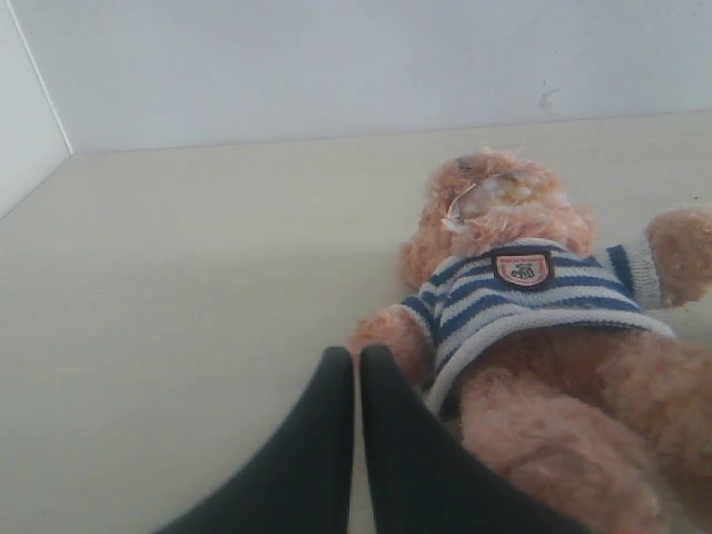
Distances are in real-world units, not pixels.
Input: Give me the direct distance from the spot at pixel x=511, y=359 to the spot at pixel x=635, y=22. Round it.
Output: Best guess: 47 centimeters.
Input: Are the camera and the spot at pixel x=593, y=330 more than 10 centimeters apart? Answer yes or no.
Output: Yes.
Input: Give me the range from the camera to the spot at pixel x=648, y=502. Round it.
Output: Maybe 19 centimeters.
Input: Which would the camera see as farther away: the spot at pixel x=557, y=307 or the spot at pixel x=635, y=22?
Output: It would be the spot at pixel x=635, y=22.
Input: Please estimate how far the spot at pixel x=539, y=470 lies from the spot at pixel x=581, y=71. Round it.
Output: Just about 52 centimeters.
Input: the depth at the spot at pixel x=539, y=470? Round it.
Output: Its depth is about 20 centimeters.
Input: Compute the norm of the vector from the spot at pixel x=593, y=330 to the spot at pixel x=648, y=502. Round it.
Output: 9 centimeters
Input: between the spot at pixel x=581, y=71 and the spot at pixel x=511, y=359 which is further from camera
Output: the spot at pixel x=581, y=71
